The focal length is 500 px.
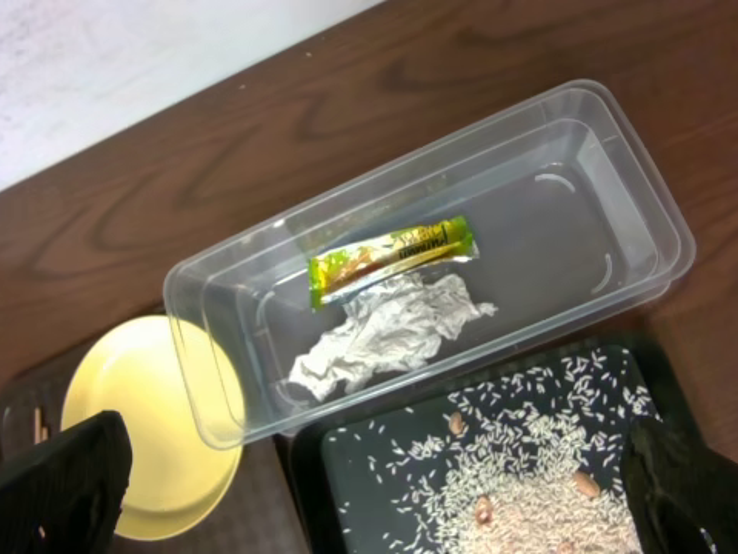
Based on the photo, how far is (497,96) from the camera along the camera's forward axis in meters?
0.418

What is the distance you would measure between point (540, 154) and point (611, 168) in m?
0.068

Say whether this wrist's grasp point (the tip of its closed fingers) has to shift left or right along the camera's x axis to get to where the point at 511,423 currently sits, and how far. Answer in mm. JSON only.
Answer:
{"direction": "right", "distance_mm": 105}

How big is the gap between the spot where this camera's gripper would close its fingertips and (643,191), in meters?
0.257

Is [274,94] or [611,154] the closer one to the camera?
[611,154]

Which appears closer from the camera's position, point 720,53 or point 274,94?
point 720,53

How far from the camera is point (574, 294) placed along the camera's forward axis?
369 millimetres

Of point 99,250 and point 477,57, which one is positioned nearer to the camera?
point 477,57

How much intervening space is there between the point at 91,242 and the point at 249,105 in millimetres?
215

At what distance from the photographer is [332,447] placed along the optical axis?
0.401m

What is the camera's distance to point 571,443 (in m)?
0.353

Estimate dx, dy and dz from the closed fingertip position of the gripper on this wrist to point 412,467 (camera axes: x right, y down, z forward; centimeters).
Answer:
(3.4, 11.1, 28.7)

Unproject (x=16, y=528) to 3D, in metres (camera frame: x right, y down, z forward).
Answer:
(-0.047, 0.034, 0.066)

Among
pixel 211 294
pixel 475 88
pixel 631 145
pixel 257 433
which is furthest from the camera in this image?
pixel 475 88

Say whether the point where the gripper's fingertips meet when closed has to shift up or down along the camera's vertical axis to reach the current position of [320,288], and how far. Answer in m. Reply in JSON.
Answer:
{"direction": "up", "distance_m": 0.025}

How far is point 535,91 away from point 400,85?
0.381ft

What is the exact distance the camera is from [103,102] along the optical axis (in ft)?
1.576

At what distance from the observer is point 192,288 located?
0.366 metres

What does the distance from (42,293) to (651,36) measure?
0.614 meters

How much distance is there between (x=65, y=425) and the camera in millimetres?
453

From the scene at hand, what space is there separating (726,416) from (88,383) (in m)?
0.514

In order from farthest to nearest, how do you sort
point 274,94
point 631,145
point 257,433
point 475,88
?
1. point 274,94
2. point 475,88
3. point 257,433
4. point 631,145

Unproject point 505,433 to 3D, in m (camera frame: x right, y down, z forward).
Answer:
(0.100, 0.115, 0.367)

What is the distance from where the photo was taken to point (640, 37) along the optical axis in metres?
0.393

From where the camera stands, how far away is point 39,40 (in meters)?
0.396

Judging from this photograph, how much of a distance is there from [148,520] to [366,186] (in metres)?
0.341

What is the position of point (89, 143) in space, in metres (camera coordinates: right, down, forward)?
(-0.300, -0.143, 0.532)
